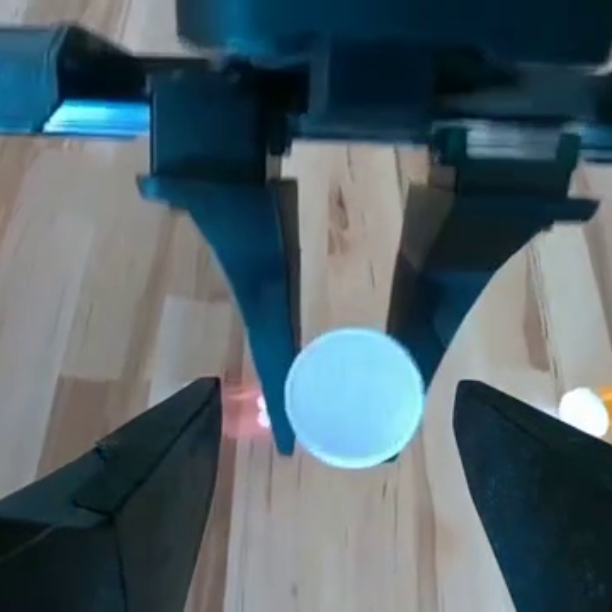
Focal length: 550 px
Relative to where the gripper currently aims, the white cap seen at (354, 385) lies 1 millimeter to the right and 5 millimeters up.
